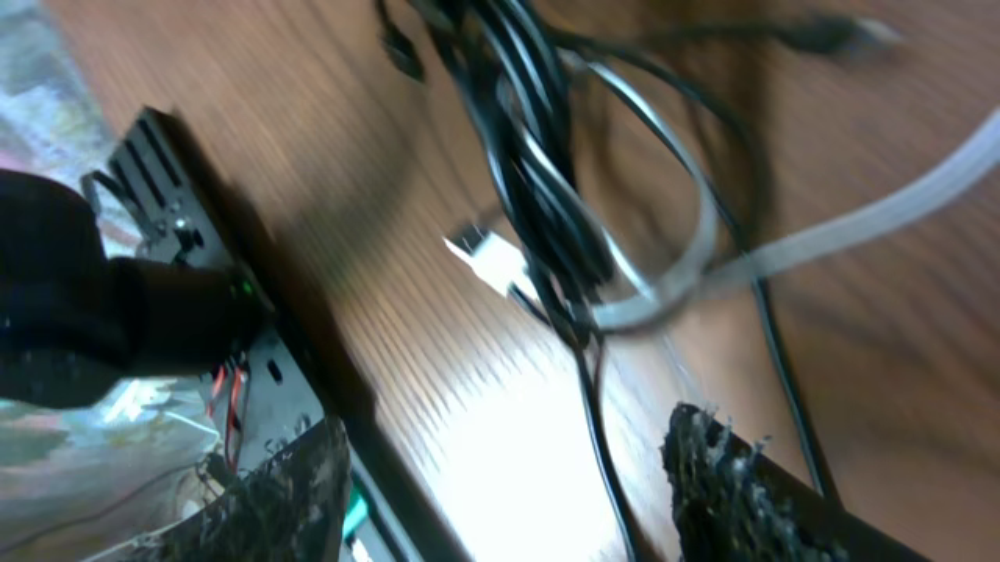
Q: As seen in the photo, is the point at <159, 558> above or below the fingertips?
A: below
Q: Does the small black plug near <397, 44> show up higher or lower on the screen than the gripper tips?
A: higher
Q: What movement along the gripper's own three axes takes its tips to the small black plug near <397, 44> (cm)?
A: 6.1 cm left, 7.4 cm up and 26.7 cm forward
